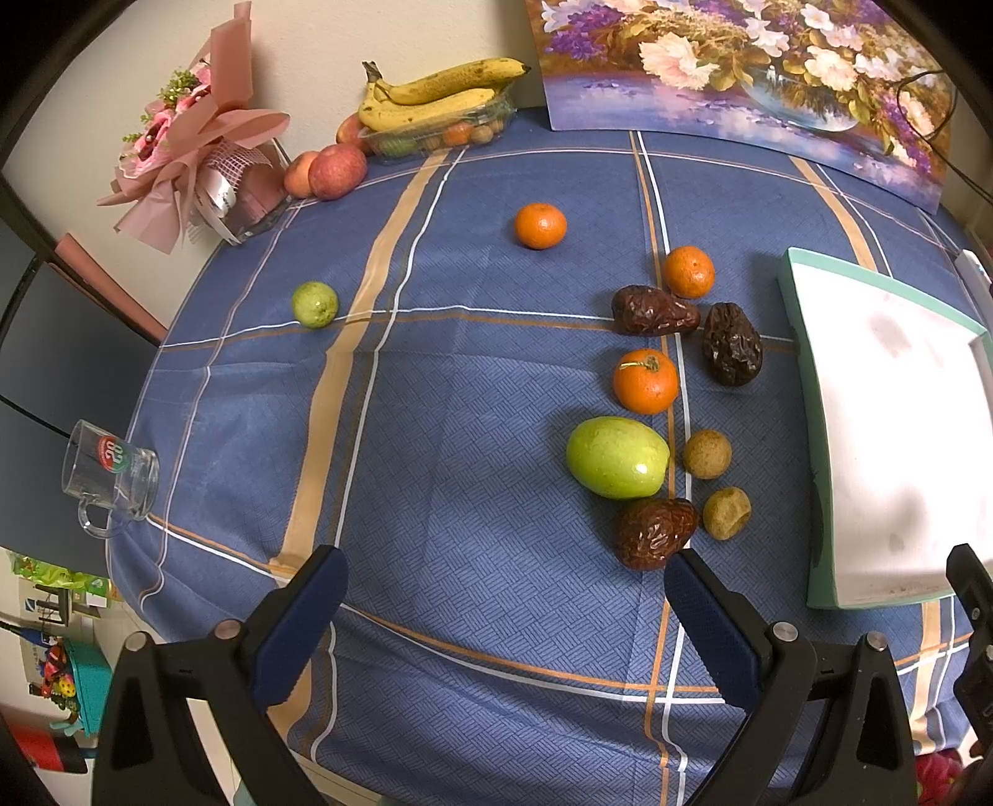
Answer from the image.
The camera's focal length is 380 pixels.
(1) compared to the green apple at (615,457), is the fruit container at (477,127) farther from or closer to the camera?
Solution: Farther.
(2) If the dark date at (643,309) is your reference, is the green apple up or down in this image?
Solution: Down.
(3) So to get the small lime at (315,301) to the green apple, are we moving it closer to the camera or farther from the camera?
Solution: Closer.
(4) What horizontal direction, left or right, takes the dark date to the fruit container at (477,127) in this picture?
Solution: Left.
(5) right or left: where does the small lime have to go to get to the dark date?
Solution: Right.
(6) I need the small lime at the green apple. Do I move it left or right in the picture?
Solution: Right.
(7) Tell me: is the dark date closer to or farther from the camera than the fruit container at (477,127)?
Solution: Closer.
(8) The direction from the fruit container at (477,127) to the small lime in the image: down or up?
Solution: Down.
